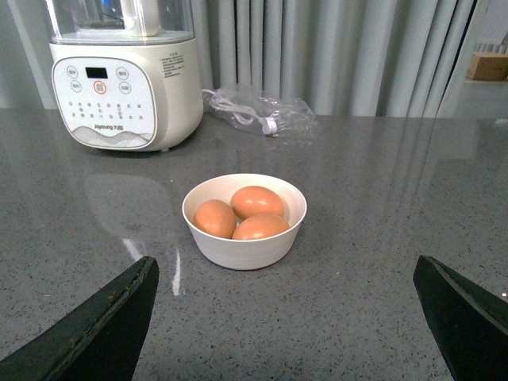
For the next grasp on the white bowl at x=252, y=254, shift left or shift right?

Left, I think.

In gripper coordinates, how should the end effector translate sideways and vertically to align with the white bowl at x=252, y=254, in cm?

It's 1.0 centimeters left and 10.9 centimeters down.

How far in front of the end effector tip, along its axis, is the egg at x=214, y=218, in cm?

16.6 centimeters ahead.

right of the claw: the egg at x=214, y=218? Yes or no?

no

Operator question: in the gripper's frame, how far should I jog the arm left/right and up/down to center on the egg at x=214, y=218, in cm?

You'd move 4.5 centimeters left and 9.6 centimeters down.

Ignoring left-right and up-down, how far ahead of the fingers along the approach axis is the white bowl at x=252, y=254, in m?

Around 0.132 meters forward.

